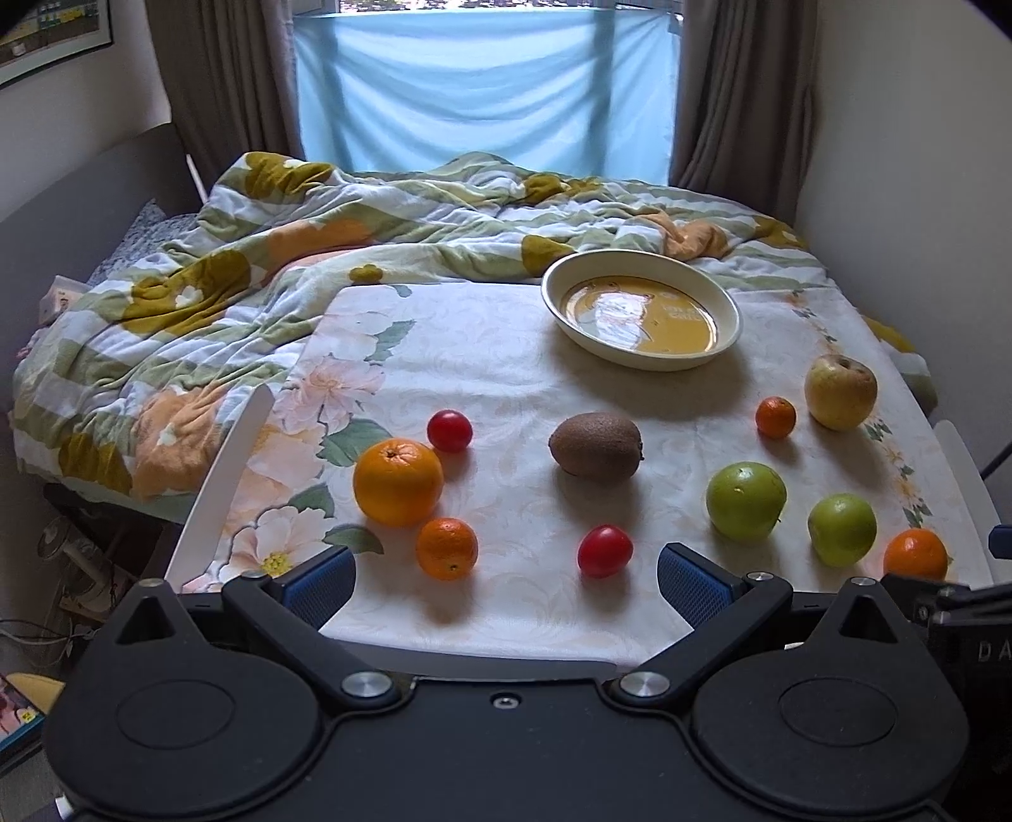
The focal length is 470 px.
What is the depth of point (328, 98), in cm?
121.3
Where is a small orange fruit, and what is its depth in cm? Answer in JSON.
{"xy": [398, 475], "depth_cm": 26.9}
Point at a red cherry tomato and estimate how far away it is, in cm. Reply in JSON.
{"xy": [606, 549], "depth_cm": 26.1}
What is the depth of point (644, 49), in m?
1.076
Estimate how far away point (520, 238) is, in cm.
83.8
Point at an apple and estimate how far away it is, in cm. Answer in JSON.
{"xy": [841, 386], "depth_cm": 31.4}
